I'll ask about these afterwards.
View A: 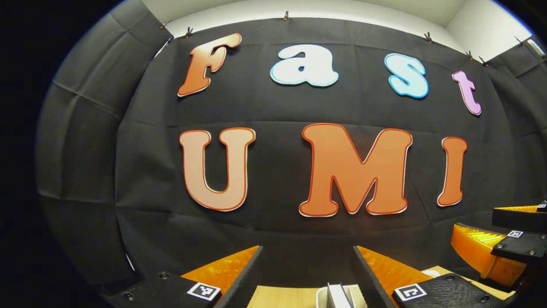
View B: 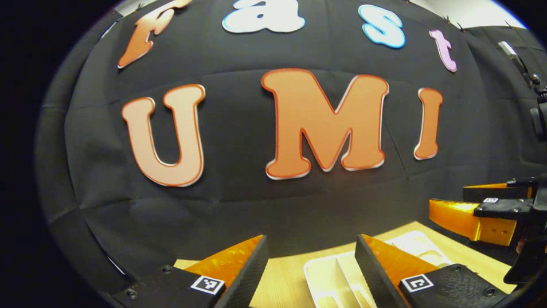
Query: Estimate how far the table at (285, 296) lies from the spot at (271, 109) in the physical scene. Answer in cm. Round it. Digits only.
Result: 63
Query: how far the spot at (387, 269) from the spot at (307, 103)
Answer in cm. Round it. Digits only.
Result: 45
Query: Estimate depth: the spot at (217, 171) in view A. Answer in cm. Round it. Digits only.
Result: 62
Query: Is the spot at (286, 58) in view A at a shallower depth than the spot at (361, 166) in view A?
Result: No.
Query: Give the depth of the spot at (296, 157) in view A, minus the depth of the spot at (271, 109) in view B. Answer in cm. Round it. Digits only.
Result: 10
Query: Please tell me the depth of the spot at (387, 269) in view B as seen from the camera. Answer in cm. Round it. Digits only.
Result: 7
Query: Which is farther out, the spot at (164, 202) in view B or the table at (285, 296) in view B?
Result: spot at (164, 202) in view B
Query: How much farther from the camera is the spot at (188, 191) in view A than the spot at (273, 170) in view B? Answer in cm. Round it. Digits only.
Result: 15
